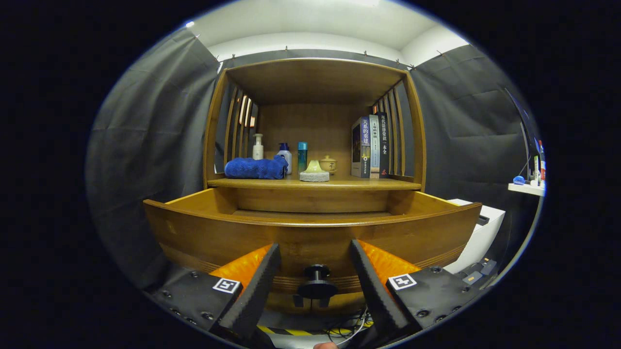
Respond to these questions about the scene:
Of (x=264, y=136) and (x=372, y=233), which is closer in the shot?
(x=372, y=233)

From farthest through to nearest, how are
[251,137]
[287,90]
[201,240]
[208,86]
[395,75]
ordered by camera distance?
1. [208,86]
2. [251,137]
3. [287,90]
4. [395,75]
5. [201,240]

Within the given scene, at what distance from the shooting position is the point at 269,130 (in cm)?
68.8

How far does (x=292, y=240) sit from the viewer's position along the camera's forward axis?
137 millimetres

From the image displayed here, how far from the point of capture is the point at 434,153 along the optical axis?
3.488 ft

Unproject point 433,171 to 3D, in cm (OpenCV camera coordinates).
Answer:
(104.1, -4.8, 106.9)

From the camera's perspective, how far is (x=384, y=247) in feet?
0.461

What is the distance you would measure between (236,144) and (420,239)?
59.4cm

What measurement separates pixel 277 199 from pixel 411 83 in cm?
57.5

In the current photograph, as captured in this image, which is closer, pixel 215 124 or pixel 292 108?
pixel 215 124

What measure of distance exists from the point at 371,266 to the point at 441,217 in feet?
0.419

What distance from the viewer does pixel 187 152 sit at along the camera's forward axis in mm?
808

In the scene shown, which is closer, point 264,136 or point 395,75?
point 395,75

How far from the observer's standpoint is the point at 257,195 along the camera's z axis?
1.494 feet

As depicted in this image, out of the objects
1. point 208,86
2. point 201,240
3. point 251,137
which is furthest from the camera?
point 208,86

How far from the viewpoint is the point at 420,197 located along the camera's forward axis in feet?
0.966

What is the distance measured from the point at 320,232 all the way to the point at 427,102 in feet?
5.588

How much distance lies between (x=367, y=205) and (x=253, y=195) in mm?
357

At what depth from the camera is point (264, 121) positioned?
2.250ft

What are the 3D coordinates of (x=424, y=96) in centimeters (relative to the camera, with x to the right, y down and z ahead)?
(111.6, -93.2, 106.3)

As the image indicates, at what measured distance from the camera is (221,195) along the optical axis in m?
0.371

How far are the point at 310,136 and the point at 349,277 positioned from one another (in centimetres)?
63.9

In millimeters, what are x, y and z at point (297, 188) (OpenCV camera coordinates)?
(-38, 32, 344)
